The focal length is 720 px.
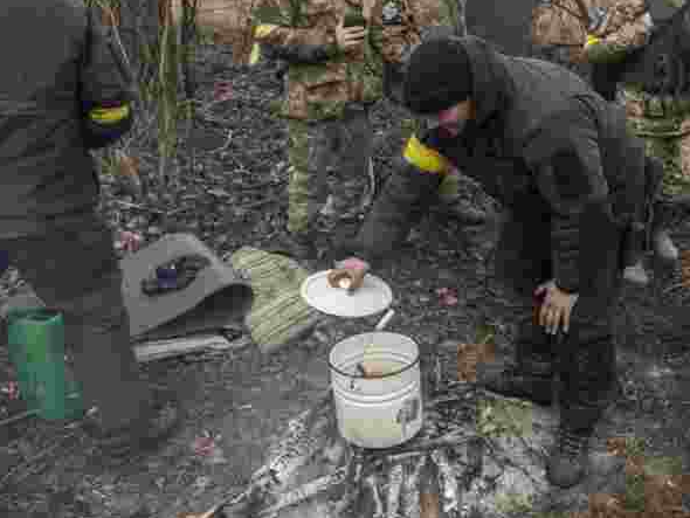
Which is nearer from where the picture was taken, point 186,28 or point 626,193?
point 626,193

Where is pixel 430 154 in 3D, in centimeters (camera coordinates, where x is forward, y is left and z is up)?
(296, -36, 44)

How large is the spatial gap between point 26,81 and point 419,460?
7.53ft

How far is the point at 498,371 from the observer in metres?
3.90

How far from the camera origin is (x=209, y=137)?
713 cm

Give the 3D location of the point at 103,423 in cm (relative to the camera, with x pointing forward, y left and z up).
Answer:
(347, 107, -74)

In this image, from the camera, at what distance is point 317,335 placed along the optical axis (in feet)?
14.7

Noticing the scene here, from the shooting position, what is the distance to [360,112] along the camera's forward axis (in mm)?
5109

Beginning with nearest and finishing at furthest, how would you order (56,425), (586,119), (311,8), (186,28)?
(586,119) → (56,425) → (311,8) → (186,28)

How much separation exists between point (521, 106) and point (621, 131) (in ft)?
2.11

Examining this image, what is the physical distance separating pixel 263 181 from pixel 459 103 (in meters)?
4.04

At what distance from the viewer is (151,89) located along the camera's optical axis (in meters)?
5.82

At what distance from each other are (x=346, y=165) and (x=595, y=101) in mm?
2714

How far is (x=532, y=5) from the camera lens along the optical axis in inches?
269

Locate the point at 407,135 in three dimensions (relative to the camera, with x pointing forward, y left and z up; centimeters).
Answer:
(710, -63, 124)

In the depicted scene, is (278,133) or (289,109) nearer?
(289,109)

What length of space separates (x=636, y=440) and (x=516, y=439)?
0.61 meters

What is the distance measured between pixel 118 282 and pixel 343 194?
235 centimetres

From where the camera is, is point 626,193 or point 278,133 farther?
point 278,133

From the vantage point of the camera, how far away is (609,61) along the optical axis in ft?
14.7

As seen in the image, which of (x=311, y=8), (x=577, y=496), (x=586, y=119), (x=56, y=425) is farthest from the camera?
(x=311, y=8)

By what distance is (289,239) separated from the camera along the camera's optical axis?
540 centimetres

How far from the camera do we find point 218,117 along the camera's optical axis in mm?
7558
